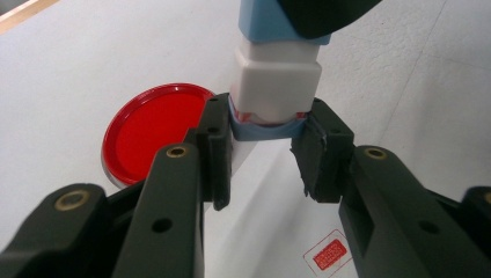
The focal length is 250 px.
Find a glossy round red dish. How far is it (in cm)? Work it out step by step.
Pixel: (152, 122)
Edges: (106, 169), (193, 84)
Apparent span = sqrt((193 - 106)^2 + (169 - 84)^2) = 122 px
Real span ≈ 7.4 cm
Distance from the camera = focal length * real span / apparent span = 250 * 7.4 / 122 = 15.2 cm
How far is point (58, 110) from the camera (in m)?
0.196
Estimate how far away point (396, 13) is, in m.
0.209
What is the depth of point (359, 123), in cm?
15.3
